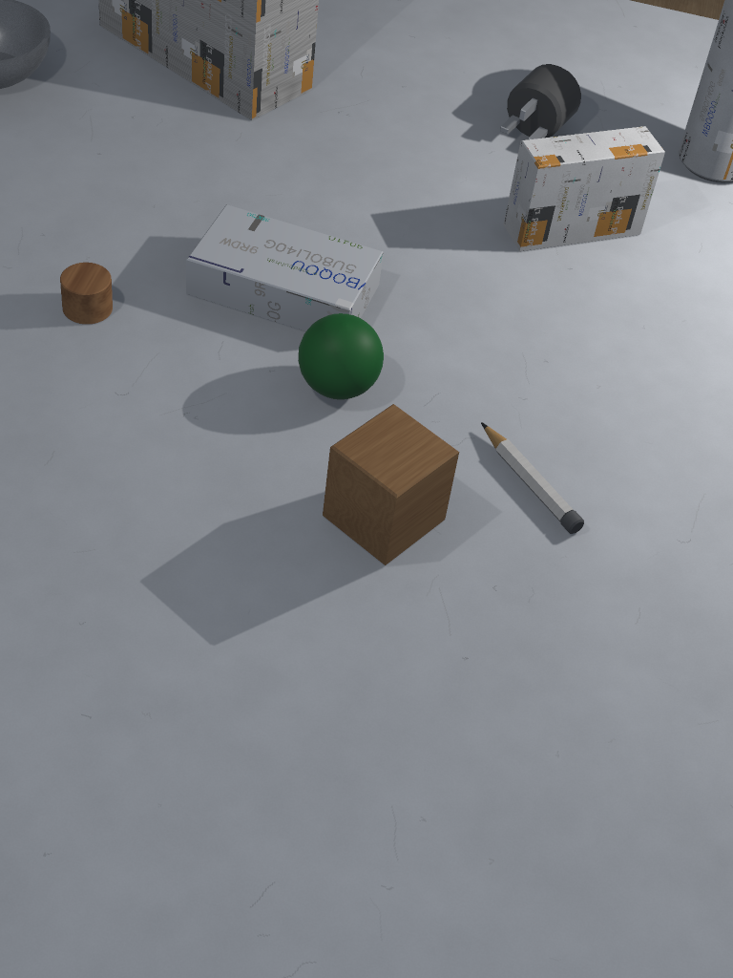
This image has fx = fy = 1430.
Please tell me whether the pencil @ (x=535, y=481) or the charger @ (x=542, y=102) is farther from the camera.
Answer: charger
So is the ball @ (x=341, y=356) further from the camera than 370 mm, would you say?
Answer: Yep.
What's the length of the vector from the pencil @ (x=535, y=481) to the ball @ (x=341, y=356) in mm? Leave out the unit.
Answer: 127
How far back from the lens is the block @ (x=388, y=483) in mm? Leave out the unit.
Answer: 704
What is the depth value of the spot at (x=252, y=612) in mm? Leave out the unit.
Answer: 712
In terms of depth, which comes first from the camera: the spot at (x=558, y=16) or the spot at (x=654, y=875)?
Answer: spot at (x=654, y=875)
